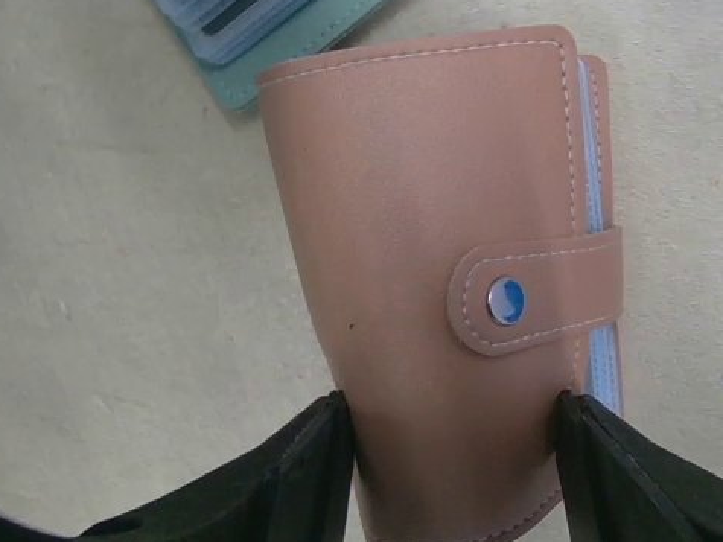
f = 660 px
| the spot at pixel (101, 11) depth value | 181 millimeters |
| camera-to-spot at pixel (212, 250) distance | 187 millimeters |
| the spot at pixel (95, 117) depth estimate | 188 millimeters |
